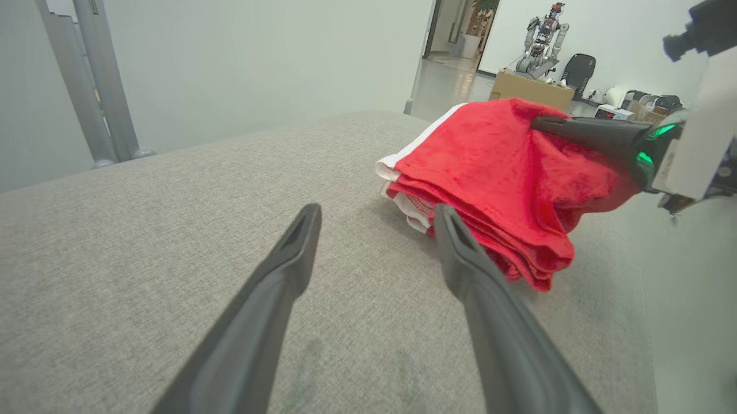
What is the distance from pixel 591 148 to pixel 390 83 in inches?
36.84

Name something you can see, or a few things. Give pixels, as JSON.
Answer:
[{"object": "cardboard box", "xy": [521, 86]}]

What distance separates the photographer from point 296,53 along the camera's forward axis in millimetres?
692

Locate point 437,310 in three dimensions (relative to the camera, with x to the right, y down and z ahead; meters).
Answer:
(0.044, 0.072, 0.177)

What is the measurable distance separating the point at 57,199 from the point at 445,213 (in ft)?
0.959

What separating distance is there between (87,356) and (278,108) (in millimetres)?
683

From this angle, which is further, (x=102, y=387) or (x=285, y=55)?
(x=285, y=55)

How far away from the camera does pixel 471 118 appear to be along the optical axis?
0.245 m

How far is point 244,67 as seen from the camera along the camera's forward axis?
61.0 centimetres

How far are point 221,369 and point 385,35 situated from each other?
40.36 inches

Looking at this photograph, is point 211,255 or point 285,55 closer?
point 211,255

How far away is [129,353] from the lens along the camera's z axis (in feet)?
0.406

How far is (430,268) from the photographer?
0.206 m

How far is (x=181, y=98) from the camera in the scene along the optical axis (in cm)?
54.0

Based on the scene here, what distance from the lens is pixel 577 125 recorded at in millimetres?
208

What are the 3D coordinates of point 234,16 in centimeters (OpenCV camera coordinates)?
(-26.7, -36.2, 54.7)

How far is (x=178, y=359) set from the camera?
0.126 metres

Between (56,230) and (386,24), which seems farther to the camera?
(386,24)
